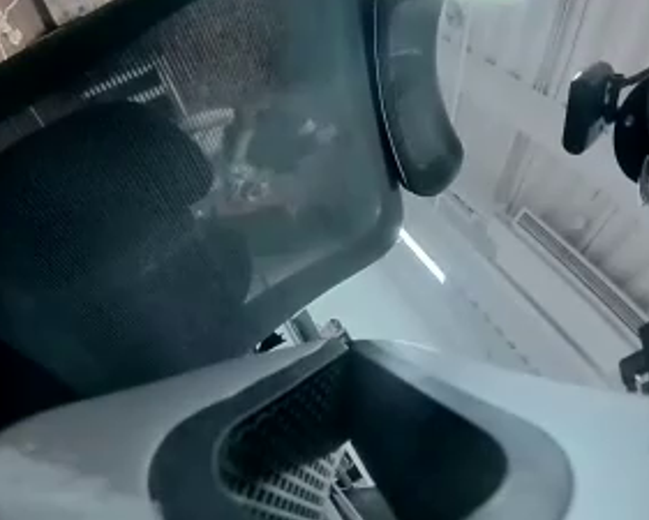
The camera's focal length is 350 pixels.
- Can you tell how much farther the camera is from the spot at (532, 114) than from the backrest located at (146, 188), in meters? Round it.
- Just about 1.6 meters.
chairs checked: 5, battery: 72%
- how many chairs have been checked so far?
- 5 chairs
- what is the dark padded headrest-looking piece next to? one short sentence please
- it's next to the edge of the big mesh panel.
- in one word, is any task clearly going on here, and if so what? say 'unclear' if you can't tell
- unclear
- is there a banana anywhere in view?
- no, there isn't one
